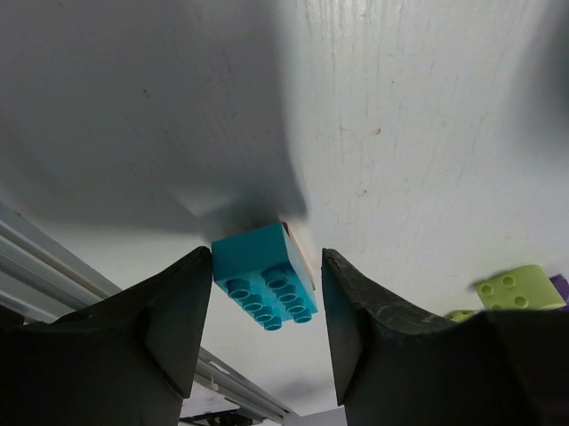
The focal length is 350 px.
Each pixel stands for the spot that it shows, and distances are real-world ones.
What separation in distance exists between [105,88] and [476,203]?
0.565 ft

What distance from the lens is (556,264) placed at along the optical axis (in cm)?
26.6

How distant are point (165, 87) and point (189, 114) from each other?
0.011m

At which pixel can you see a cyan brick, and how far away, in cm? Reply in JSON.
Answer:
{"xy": [264, 274], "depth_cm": 13.7}

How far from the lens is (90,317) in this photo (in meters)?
0.074

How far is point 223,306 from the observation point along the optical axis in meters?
0.230

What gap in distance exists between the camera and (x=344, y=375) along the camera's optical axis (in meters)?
0.094

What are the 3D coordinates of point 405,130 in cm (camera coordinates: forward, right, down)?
(12.9, 4.7, -3.2)

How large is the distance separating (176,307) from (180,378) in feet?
0.074

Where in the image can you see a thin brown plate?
[300,255]

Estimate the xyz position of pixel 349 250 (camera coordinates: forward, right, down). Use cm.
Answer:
(19.5, 4.0, 1.9)

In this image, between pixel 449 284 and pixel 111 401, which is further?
pixel 449 284

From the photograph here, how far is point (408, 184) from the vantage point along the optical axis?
155mm

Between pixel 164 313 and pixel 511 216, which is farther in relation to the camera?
pixel 511 216

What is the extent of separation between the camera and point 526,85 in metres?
0.120

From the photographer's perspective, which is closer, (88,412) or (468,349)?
(468,349)

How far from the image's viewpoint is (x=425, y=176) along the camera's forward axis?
0.152 m

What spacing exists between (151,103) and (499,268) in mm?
262

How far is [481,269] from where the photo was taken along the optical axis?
24.9cm
